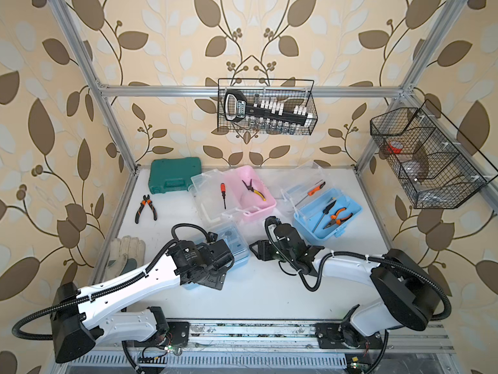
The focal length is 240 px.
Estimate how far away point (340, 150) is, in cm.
118.5
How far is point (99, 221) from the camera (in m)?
0.97
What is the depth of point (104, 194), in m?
1.01
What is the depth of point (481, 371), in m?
0.65
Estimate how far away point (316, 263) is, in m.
0.62
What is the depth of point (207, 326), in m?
0.77
